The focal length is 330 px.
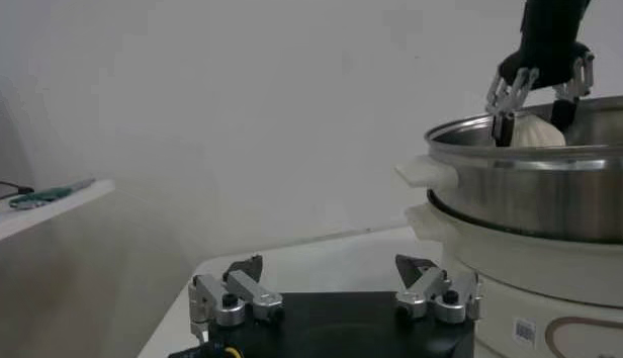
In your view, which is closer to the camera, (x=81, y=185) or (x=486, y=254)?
(x=486, y=254)

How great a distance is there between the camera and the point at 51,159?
654mm

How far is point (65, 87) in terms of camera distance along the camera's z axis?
0.62m

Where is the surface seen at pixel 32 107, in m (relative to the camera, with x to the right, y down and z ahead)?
(-0.532, -0.136, 0.630)

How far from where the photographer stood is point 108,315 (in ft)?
2.42

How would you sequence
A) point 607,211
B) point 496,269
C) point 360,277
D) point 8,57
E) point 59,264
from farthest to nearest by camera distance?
point 59,264 → point 8,57 → point 360,277 → point 496,269 → point 607,211

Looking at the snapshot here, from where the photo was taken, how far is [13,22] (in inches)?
23.39

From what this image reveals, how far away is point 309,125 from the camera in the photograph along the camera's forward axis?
0.65m

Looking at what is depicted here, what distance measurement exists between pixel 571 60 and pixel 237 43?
1.647 ft

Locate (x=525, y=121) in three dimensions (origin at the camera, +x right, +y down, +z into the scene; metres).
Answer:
(0.242, -0.064, 0.373)

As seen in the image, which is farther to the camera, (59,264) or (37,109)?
(59,264)

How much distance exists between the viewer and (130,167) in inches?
26.03

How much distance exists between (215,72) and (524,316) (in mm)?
589

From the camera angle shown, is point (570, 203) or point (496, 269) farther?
point (496, 269)

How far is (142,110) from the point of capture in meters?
0.64

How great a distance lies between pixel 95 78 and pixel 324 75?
428mm

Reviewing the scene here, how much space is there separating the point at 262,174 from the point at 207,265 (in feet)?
0.71

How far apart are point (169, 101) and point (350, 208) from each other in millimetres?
412

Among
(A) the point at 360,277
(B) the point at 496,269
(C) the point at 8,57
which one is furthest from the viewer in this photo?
(C) the point at 8,57

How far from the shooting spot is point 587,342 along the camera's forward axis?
26.1cm

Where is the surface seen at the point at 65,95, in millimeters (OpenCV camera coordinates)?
(-467, -158, 626)

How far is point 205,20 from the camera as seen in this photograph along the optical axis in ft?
1.97

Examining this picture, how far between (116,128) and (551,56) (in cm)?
69.7
